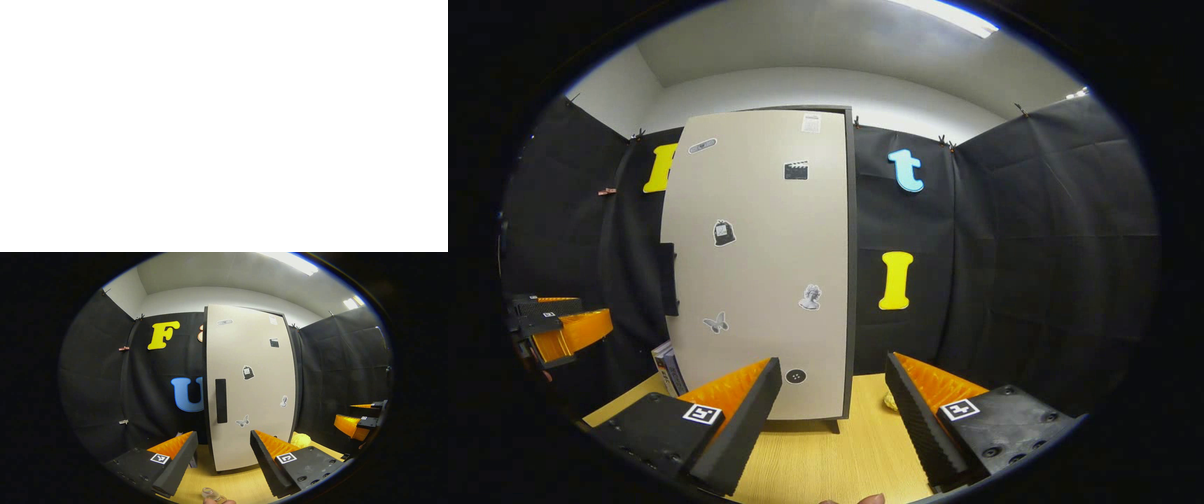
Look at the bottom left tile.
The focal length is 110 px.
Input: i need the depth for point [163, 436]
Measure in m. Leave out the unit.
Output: 0.772
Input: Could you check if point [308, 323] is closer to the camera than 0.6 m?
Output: No.
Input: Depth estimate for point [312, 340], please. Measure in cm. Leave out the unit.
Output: 89.3
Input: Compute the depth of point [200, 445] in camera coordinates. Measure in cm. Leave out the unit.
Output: 78.1
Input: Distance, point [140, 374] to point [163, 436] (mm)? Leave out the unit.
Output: 644
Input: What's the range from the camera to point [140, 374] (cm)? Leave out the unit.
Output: 75.2
